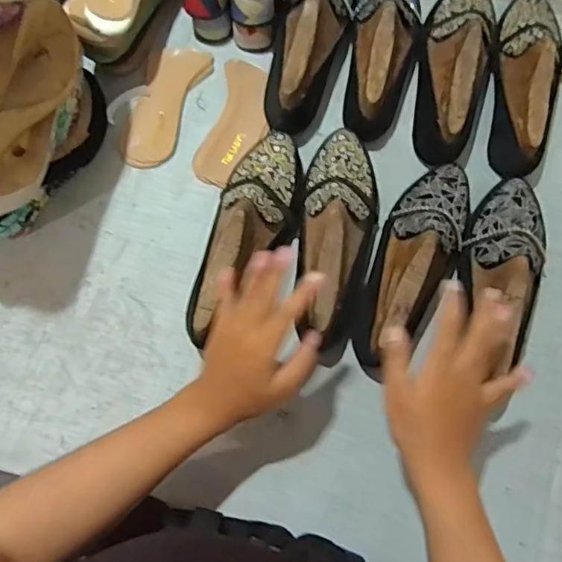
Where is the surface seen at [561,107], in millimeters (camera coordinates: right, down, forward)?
(334, -206, 658)

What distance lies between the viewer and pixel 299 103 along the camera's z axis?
604mm

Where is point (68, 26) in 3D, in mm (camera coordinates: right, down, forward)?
(-214, -257, 558)

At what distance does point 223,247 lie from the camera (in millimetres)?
534

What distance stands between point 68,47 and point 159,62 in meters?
0.14

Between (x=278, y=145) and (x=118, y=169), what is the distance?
19.2 cm

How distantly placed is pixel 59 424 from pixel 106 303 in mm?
132

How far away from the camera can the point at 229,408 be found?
44.3 centimetres

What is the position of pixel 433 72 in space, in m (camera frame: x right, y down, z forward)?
(0.175, -0.239, 0.633)

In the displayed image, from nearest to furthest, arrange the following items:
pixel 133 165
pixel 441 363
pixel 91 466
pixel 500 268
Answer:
1. pixel 91 466
2. pixel 441 363
3. pixel 500 268
4. pixel 133 165

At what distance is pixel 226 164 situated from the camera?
637 mm

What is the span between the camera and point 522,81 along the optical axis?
1.970 ft

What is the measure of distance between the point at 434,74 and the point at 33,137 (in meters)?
0.44

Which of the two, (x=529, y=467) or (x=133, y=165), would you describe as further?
(x=133, y=165)

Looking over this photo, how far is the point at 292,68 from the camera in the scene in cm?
58.8

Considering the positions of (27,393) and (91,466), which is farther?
(27,393)

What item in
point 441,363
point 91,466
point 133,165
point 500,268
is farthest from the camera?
point 133,165

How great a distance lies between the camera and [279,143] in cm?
61.0

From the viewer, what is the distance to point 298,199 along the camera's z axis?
599 millimetres

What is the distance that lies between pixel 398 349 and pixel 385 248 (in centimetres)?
15.6

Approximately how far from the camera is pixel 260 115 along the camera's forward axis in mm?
651

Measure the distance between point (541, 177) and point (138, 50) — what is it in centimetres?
50.9

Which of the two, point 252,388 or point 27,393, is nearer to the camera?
point 252,388
